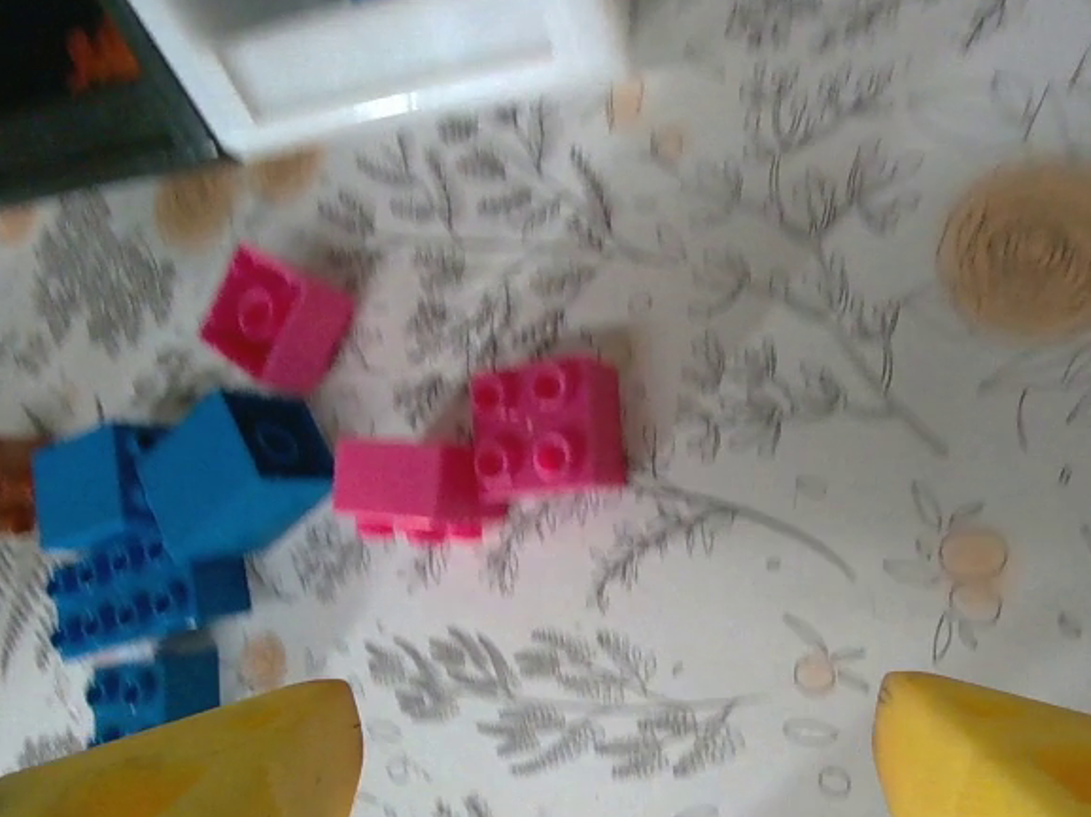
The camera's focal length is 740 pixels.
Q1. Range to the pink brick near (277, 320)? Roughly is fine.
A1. 21 cm

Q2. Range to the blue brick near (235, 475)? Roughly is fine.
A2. 19 cm

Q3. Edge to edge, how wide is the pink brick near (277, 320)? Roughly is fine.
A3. 4 cm

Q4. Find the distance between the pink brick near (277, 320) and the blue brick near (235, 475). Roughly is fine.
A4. 5 cm

